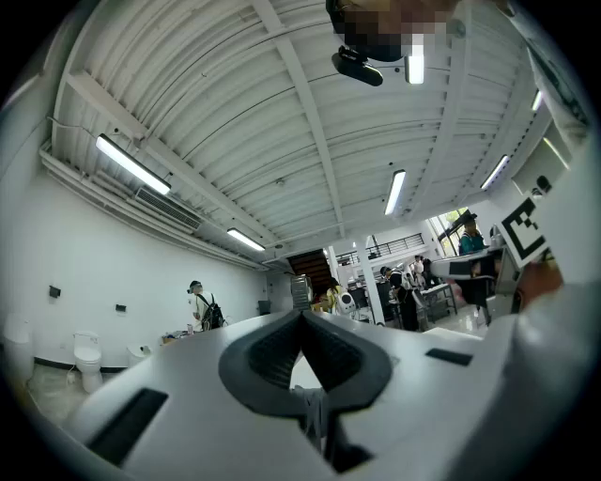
In camera coordinates, the point at (x=213, y=156) has a depth of 1.53 meters.
In camera coordinates, the point at (x=213, y=187) has a depth of 1.94 meters.
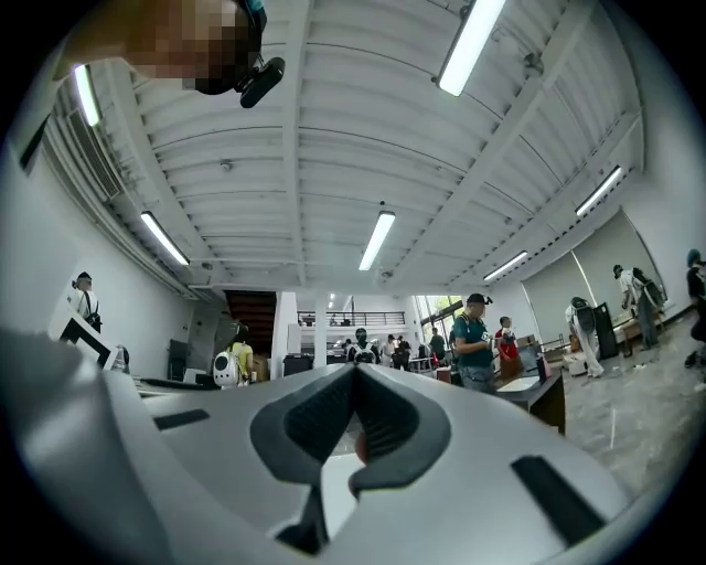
In camera coordinates, the point at (x=494, y=295) has a depth of 4.42 meters.
In camera coordinates, the point at (x=432, y=270) has a depth of 3.75 meters.
